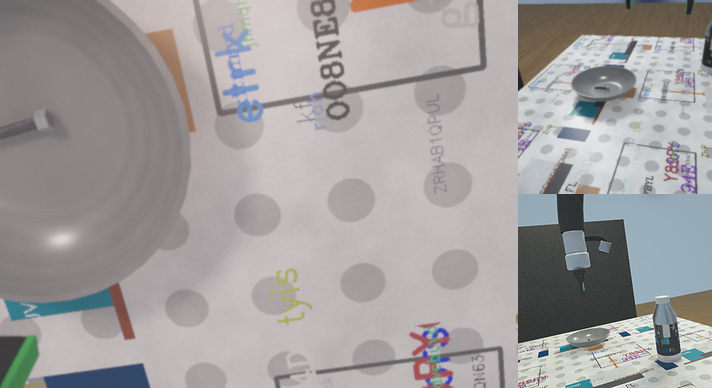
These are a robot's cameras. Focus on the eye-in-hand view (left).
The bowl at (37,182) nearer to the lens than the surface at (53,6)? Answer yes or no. no
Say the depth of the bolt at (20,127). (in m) 0.258 m or so.
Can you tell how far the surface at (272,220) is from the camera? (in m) 0.281 m or so.
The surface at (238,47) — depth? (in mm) About 253 mm from the camera.
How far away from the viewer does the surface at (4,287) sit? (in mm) About 266 mm.
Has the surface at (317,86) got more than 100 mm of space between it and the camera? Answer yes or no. yes
